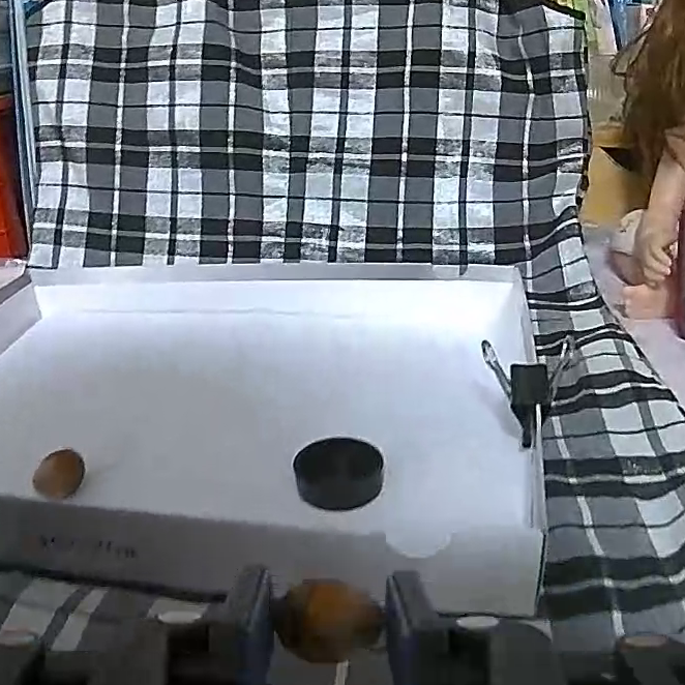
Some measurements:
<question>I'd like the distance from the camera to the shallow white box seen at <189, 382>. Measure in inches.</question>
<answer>15.2 inches.</answer>
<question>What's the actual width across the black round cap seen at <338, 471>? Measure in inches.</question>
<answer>1.3 inches.</answer>
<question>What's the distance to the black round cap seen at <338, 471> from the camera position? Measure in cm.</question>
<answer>29.3 centimetres.</answer>
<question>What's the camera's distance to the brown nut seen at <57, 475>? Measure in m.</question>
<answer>0.300 metres.</answer>
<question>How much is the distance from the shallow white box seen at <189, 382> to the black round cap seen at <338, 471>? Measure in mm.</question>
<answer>124 millimetres.</answer>
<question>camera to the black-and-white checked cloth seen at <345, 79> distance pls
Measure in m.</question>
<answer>0.500 metres.</answer>
